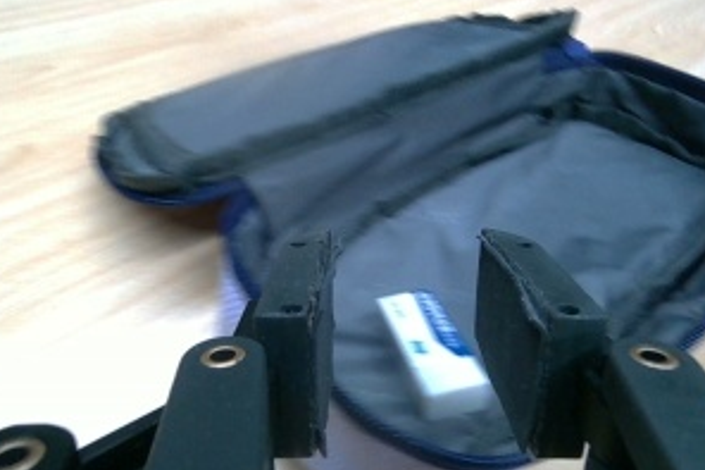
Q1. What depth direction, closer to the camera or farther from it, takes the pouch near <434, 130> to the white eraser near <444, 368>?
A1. Closer.

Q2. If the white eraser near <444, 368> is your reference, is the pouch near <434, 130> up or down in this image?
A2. Up.

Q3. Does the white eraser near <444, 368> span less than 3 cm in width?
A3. Yes.

